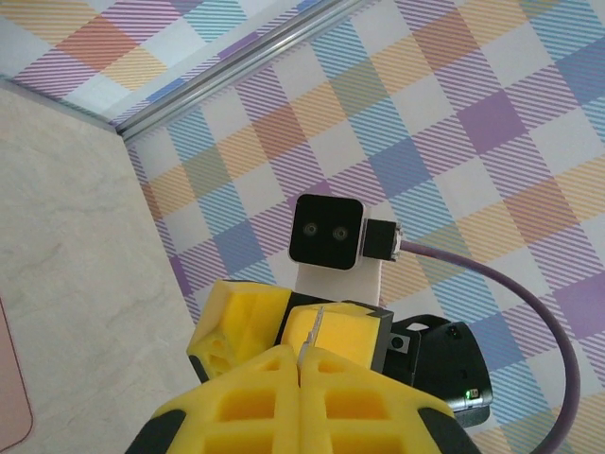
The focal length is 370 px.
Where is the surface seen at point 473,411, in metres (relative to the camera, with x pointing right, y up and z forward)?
(0.114, -0.119, 0.238)

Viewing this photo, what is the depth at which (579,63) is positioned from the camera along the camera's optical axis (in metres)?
0.63

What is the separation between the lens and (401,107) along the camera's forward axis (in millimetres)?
697

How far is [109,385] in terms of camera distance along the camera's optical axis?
468mm

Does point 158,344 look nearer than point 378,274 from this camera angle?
No

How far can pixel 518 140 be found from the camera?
2.128 ft

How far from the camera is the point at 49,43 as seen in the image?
1.766 ft

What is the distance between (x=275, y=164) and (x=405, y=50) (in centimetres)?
32.8

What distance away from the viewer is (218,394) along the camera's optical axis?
0.07 m

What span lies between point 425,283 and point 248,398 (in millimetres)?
656

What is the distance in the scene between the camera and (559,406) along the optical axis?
626 mm

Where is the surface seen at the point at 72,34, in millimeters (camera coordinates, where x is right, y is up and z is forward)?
(-332, 286, 542)

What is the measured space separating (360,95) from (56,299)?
23.76 inches

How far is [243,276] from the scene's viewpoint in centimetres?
75.5

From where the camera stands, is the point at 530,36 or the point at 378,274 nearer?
the point at 378,274

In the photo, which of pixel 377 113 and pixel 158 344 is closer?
pixel 158 344

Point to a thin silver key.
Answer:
[311,335]

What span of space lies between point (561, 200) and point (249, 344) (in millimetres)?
684
